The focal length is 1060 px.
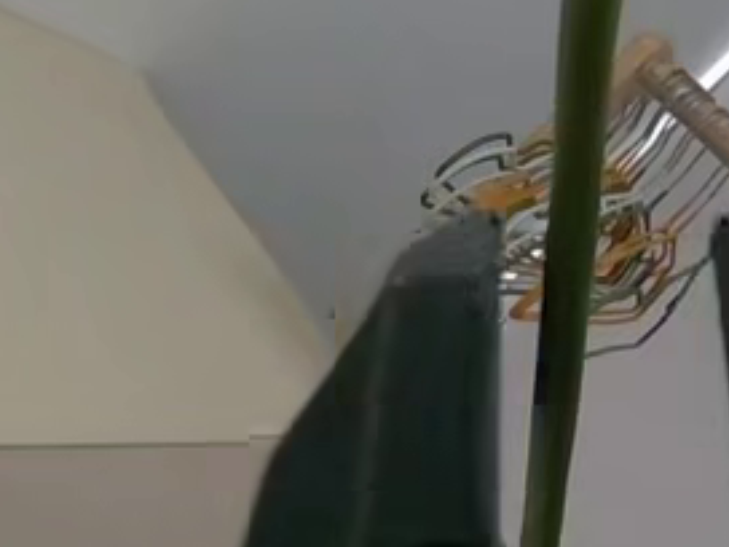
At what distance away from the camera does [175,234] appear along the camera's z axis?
0.747m

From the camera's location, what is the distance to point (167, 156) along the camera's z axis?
0.860 meters

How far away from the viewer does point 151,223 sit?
729 millimetres

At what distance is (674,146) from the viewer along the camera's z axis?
2.533 ft

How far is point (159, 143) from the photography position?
878mm

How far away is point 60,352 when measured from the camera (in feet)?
1.699

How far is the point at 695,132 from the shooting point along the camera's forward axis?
752 mm

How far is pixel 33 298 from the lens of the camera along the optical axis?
0.537 metres

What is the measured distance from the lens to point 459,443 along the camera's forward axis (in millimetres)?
67
